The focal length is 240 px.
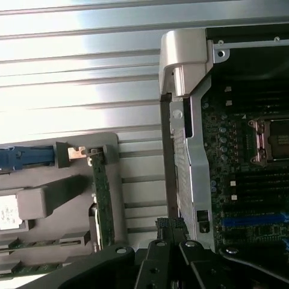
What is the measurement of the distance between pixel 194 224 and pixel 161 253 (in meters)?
0.12

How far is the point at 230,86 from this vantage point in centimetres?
34.3

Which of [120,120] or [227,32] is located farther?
[120,120]

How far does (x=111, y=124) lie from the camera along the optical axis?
1.230ft

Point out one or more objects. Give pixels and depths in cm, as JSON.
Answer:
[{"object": "processor socket", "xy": [283, 140], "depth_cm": 34.1}]

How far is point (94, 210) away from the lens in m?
0.30

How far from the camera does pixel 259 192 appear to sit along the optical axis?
13.48 inches

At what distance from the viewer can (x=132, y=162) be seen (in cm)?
37.2

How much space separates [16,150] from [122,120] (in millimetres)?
164

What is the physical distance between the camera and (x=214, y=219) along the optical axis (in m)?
0.35

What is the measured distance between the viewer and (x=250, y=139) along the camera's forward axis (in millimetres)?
346

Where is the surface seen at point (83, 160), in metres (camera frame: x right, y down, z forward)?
(-0.093, 0.025, 0.370)

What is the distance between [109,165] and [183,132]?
0.17 metres

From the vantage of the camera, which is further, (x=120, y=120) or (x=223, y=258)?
(x=120, y=120)

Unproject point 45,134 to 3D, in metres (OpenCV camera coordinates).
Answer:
(-0.156, -0.016, 0.379)

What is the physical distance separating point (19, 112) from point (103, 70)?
0.15 metres

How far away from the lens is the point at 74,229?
1.202 ft

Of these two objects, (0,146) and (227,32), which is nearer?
(227,32)
